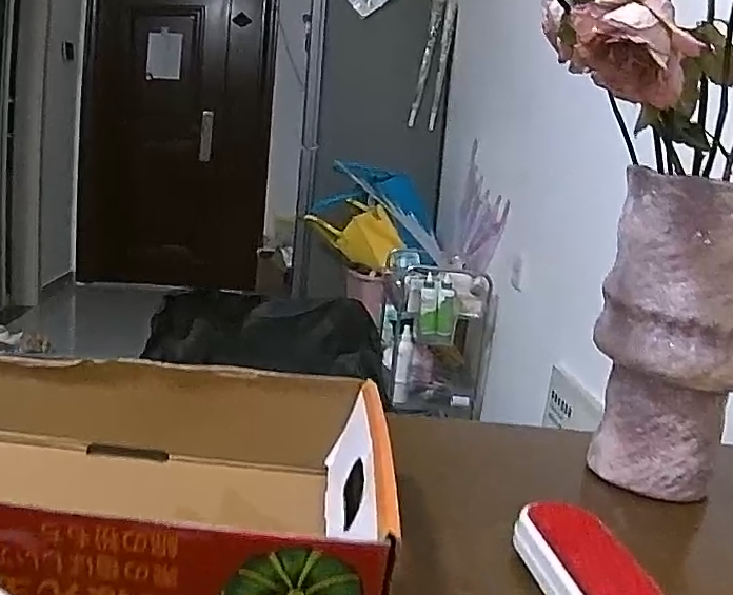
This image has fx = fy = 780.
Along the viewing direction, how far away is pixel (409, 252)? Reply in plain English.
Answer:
Estimated at 2.47 m.
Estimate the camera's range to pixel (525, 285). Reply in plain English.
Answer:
1.90 m, roughly.
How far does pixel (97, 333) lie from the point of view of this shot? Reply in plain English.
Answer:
Roughly 3.61 m from the viewpoint.
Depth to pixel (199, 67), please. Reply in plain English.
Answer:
Pixel (199, 67) sits about 4.63 m away.
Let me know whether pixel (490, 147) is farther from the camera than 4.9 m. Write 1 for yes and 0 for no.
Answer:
0
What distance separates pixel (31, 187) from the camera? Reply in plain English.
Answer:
Somewhere near 3.87 m.
